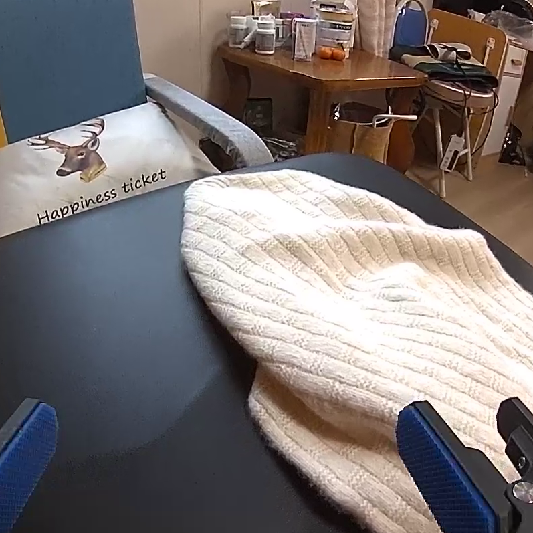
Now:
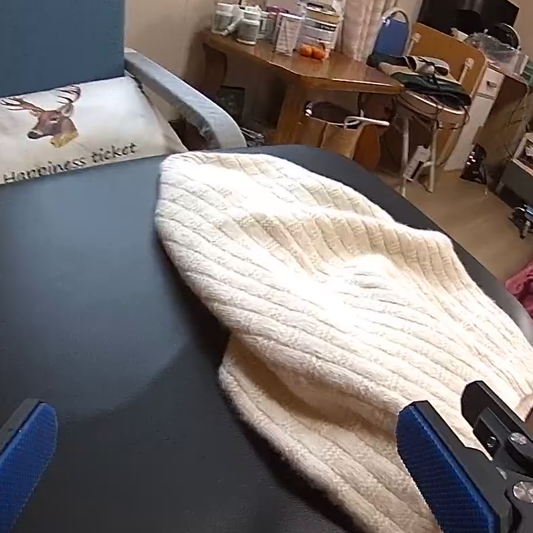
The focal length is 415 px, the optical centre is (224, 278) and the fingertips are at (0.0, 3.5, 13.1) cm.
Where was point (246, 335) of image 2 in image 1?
[270, 364]
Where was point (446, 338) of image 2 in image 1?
[477, 347]
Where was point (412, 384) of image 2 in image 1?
[439, 402]
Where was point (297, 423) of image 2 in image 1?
[325, 448]
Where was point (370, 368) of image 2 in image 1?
[394, 388]
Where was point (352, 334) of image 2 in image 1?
[376, 353]
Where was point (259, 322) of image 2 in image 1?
[282, 349]
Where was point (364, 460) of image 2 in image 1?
[392, 483]
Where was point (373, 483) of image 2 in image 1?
[402, 506]
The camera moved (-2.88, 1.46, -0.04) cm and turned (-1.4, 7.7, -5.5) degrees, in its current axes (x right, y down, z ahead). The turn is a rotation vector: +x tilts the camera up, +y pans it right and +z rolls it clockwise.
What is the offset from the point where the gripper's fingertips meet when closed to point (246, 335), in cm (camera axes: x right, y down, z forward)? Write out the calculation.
Match in image 1: (270, 364)
Lens distortion: small
Without the rotation = (270, 364) rotated by (1.4, -7.7, 5.5) degrees = (206, 354)
Disparity in x = 206 - 246 = -40 px
Pixels from centre = 206 - 224 = -18 px
Depth = (focal length × move right - pixels from centre × move ahead) / disparity = (415 × (-2.88) - (-18) × (-0.04)) / (-40) = (-1195.2 - 0.72) / (-40) = -1195.92 / (-40) = 29.9 cm
Right of the camera = (x - centre x) × depth / focal length = (246 - 224) × 29.9 / 415 = 1.6 cm
Down from the camera = (y - centre y) × depth / focal length = (335 - 278) × 29.9 / 415 = 4.1 cm
From the fingertips = (right, down, depth) - fingertips = (1.6, 4.1, 29.9) - (0.0, 3.5, 13.1) = (1.6, 0.6, 16.8) cm
Between the fingers? no
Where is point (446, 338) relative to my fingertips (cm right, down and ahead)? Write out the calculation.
Match in image 1: (477, 347)
Lens distortion: too large to triangulate
Depth by eye ≈ 30.1 cm
Right of the camera ≈ 18.1 cm
Down from the camera ≈ 4.9 cm
From the fingertips = (right, down, depth) - fingertips = (18.1, 4.9, 30.1) - (0.0, 3.5, 13.1) = (18.1, 1.4, 17.0) cm
Between the fingers? no
